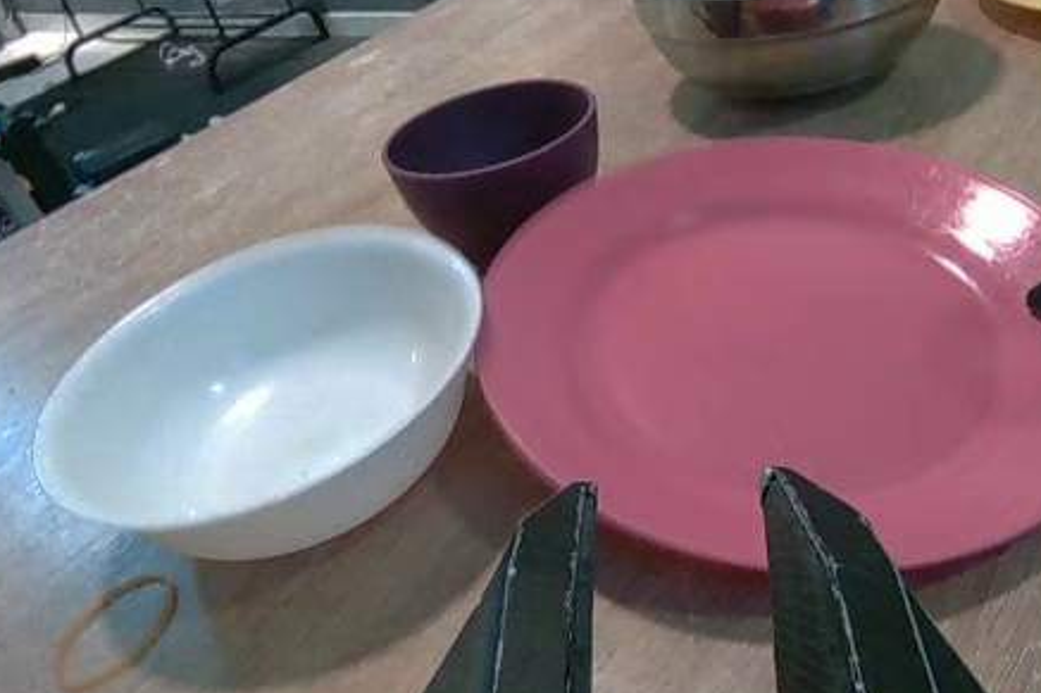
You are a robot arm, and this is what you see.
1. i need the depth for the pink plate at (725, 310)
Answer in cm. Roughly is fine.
About 35 cm.
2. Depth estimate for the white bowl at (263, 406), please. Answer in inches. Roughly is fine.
About 15 in.
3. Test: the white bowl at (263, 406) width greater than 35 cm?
Nope.
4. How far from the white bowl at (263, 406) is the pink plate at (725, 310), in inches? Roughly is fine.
About 7 in.
